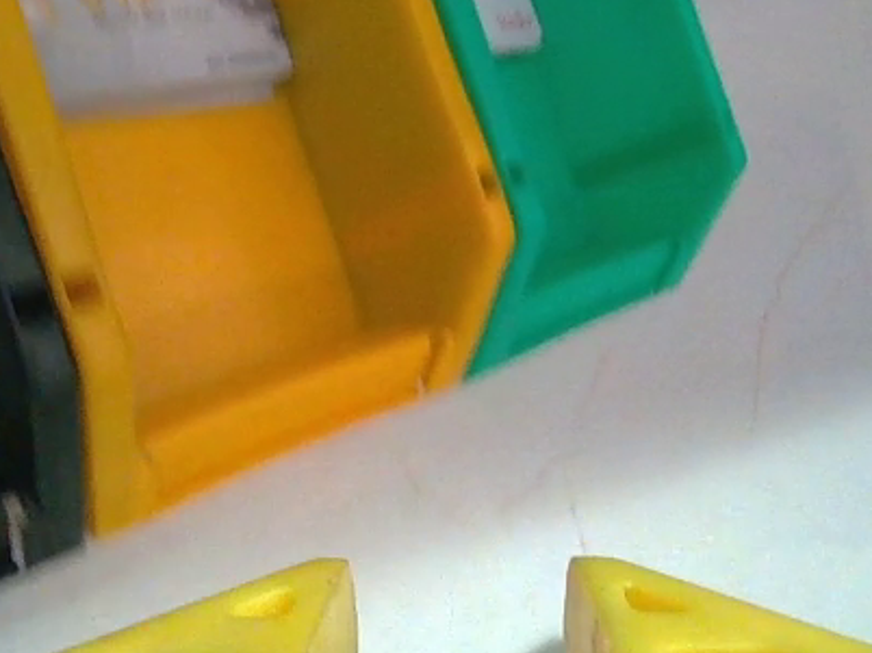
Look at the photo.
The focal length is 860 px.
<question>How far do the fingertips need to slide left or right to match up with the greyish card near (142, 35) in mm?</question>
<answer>To be in line with the greyish card near (142, 35), the fingertips should slide 94 millimetres to the left.</answer>
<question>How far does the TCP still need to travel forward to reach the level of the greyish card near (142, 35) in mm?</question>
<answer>Looking down the gripper's axis, the fingertips are behind the greyish card near (142, 35) by 191 millimetres.</answer>
